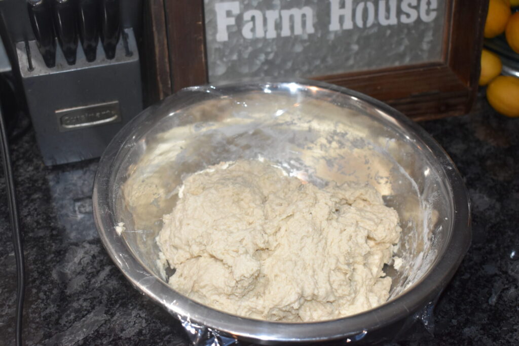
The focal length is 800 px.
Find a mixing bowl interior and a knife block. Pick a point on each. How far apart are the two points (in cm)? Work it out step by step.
Mixing bowl interior: at (290, 145), depth ≈ 75.4 cm
Knife block: at (80, 99), depth ≈ 72.1 cm
Difference in the image plane ≈ 19.5 cm
Depth difference = 75.4 − 72.1 = 3.3 cm
Total distance = √(difference in the image plane² + depth difference²) = √(19.5² + 3.3²) = 19.8 cm
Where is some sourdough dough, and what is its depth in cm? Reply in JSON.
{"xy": [277, 243], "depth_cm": 65.7}
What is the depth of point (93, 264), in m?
0.690
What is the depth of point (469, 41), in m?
0.781
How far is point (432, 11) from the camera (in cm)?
77.4
